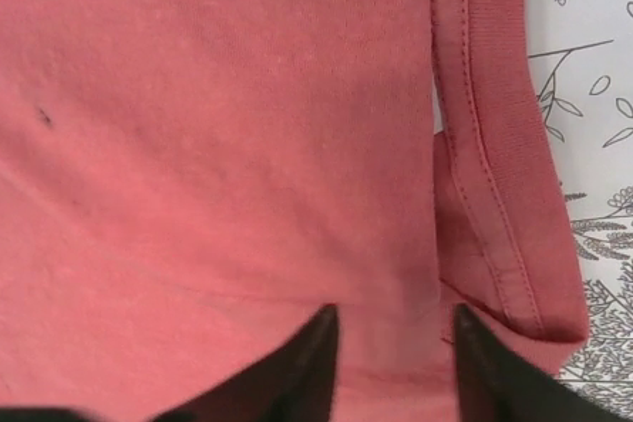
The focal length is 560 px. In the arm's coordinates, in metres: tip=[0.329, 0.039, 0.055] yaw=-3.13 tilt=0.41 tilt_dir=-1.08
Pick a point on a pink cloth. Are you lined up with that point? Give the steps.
Pink cloth: at (192, 158)
Going straight down, the gripper lands at: (418, 249)
Error right in the picture ≈ -0.075 m
Error up in the picture ≈ 0.026 m
Picture right, in the arm's axes = (cos(yaw), sin(yaw)) = (cos(-3.13), sin(-3.13)) = (-1.000, -0.012)
Picture up, in the arm's axes = (-sin(yaw), cos(yaw)) = (0.012, -1.000)
Move = error right × picture right + error up × picture up = -0.075 × (-1.000, -0.012) + 0.026 × (0.012, -1.000) = (0.075, -0.025) m
Target = tip + move = (0.329, 0.039) + (0.075, -0.025) = (0.404, 0.014) m
Distance to move = √(0.075² + (-0.025)²) = 0.079 m
Lined up (within 0.02 m)? 0.079 ≥ 0.02, so no
